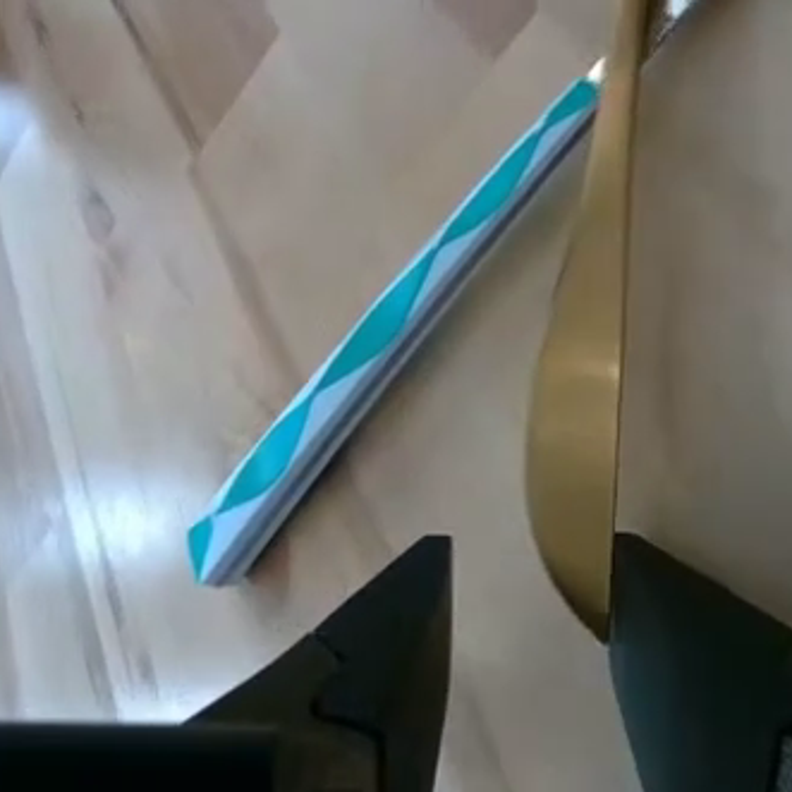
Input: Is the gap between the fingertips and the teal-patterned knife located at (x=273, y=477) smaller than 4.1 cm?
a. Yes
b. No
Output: b.
